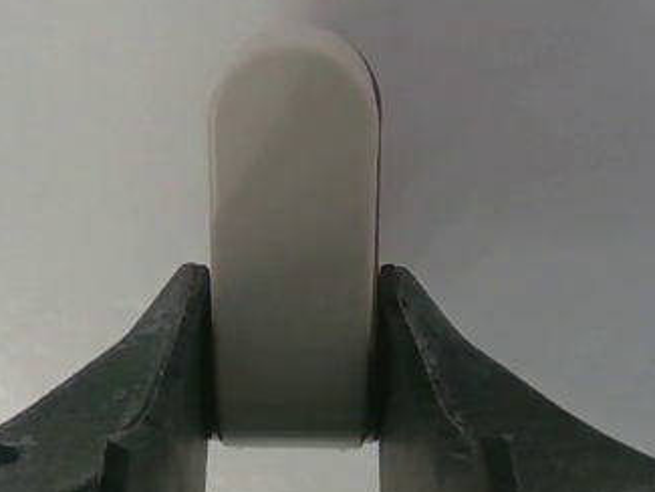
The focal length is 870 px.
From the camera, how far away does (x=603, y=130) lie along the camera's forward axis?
16.0 centimetres

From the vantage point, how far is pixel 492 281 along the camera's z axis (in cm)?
16.6

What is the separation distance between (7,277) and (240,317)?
7.4 centimetres

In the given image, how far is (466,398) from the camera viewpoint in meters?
0.090

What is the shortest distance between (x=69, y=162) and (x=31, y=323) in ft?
0.110

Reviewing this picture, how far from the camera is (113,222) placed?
17.0cm

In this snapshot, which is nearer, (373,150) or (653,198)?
(373,150)

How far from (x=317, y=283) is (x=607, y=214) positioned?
0.228 feet

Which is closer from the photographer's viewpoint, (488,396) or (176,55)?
(488,396)

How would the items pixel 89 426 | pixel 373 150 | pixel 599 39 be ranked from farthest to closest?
1. pixel 599 39
2. pixel 373 150
3. pixel 89 426

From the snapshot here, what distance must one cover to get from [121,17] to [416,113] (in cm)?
6.0

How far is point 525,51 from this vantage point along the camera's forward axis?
6.26 inches

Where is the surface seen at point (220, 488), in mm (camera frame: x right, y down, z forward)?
(-21, 48, 176)

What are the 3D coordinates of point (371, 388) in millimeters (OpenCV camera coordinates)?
(6, 20, 126)

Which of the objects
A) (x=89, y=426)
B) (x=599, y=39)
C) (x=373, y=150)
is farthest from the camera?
(x=599, y=39)

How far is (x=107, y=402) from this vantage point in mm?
89

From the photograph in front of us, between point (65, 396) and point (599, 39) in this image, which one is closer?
point (65, 396)

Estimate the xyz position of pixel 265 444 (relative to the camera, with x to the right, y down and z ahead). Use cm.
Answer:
(-0.9, 2.8, 12.7)

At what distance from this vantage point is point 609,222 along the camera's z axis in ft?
0.533

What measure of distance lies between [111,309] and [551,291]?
8.5 cm

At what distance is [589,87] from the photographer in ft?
0.522

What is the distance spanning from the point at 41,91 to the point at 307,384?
8.5cm

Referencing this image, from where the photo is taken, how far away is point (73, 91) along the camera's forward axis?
166 mm
